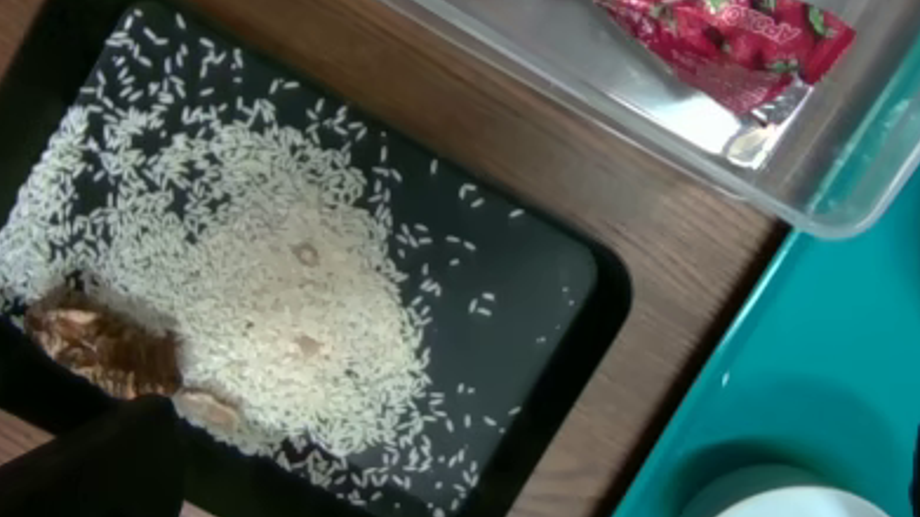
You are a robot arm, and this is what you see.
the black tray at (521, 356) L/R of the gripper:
left
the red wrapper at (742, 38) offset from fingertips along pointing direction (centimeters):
22.8
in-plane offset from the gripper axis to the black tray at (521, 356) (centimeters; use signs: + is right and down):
(-1.5, +16.9)
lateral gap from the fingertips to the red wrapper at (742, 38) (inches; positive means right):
+3.0
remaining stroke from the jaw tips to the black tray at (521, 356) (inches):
8.6
